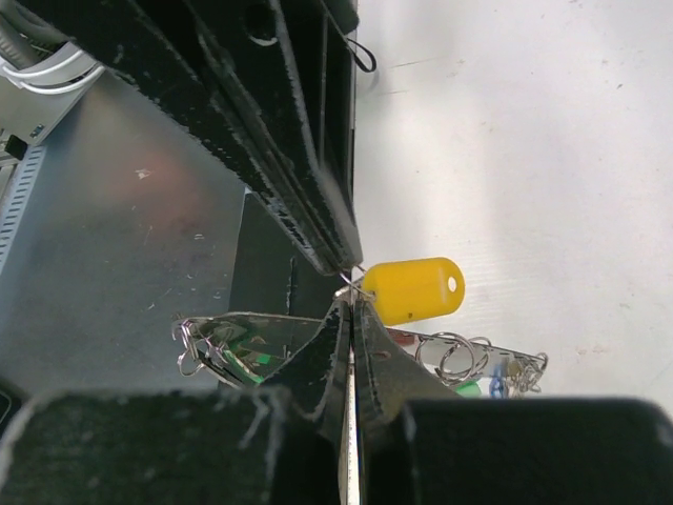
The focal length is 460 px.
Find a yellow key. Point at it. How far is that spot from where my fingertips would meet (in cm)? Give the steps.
Where the fingertips would meet: pixel (353, 310), depth ≈ 14.9 cm
Yellow key: pixel (416, 286), depth ≈ 17.7 cm
Forward = object depth - fingertip depth = 17.7 - 14.9 = 2.8 cm
Right of the fingertips ≈ 2.5 cm
Down from the fingertips ≈ -0.6 cm
Straight-line distance = √(forward² + right² + down²) = √(2.8² + 2.5² + (-0.6)²) = 3.8 cm
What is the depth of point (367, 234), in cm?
45.0
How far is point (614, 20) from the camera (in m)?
0.479
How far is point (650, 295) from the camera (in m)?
0.360
